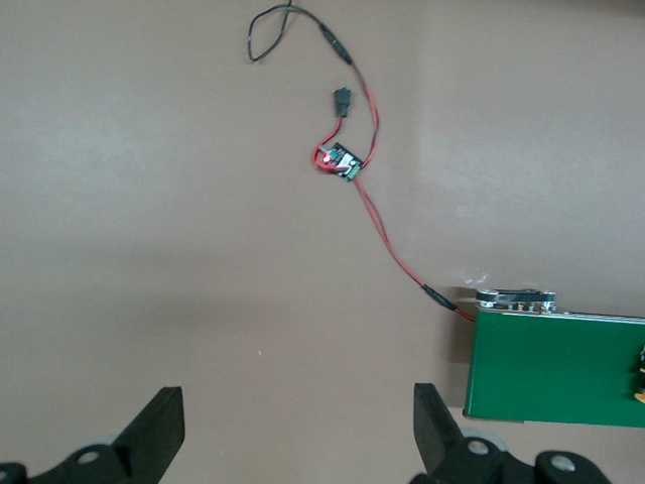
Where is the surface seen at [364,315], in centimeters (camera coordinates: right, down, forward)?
(5.8, 10.3, 58.6)

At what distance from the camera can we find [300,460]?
60.7 centimetres

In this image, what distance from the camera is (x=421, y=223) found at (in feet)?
1.881

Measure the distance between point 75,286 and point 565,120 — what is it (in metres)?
0.759

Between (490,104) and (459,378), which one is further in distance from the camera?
(459,378)

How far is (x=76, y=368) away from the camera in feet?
1.923

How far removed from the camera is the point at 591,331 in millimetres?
521

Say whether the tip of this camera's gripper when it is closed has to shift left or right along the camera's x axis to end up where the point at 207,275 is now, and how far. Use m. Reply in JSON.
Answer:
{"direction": "left", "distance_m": 0.165}

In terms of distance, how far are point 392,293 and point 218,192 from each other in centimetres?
29.6

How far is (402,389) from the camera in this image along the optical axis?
1.964ft

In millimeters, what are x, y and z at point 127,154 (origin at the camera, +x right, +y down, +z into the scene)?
(-284, -131, 556)

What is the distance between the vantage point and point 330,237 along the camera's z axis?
0.573m

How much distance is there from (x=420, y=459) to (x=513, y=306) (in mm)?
286

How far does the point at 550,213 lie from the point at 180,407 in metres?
0.586

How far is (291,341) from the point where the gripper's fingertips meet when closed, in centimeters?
43.3

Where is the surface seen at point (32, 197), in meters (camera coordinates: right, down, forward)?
(-0.423, -0.071, 0.559)

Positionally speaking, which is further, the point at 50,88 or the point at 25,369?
the point at 25,369

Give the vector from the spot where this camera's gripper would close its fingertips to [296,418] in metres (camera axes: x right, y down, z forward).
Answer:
(-0.034, 0.204, 0.436)

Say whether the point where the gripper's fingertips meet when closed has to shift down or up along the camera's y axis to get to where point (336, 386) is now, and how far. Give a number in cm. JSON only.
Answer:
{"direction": "down", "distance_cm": 15.2}

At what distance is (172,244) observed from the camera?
1.871 feet

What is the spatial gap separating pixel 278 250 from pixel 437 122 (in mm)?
295

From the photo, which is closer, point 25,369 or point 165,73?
point 165,73

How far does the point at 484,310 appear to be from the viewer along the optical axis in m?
0.522

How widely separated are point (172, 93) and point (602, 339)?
2.235ft

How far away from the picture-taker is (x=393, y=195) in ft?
1.865
